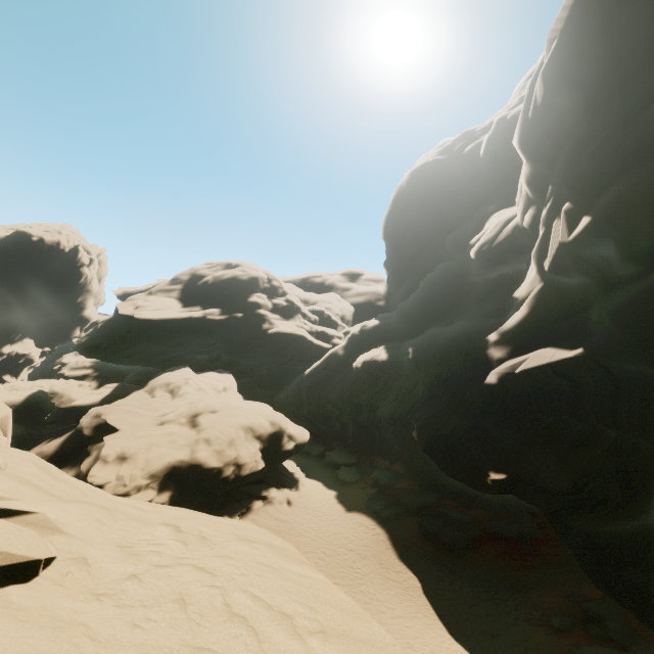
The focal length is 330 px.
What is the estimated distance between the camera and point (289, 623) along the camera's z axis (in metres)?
4.04

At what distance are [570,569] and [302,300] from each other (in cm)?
5870

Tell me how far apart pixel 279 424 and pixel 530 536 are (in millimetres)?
20476

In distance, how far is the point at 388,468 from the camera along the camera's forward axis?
32.4m

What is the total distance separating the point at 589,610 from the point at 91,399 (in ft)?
198

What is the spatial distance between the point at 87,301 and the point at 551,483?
82.9 m

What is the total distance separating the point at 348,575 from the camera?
61.6 ft

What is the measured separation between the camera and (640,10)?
13031 mm

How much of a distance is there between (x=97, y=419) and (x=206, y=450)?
10.3m

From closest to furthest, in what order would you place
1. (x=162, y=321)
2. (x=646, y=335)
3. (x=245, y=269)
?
(x=646, y=335), (x=162, y=321), (x=245, y=269)

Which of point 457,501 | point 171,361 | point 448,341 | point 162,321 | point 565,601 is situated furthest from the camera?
point 171,361

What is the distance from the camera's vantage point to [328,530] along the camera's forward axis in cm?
2369

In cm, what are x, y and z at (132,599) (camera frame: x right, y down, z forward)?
(-234, 328, 394)

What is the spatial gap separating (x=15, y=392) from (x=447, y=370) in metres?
46.3

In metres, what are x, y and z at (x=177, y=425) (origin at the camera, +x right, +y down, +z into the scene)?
(-11.57, 7.62, 25.28)

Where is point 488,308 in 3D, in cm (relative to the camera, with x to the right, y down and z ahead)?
(1487, -174, 3002)

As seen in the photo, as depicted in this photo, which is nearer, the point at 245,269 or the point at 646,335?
the point at 646,335

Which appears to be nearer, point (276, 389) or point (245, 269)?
point (245, 269)

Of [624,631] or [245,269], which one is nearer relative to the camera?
[624,631]

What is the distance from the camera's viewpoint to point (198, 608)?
156 inches

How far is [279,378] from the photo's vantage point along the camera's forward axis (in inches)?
2151

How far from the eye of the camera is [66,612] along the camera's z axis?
357 centimetres

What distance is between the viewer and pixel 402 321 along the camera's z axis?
43.0 meters
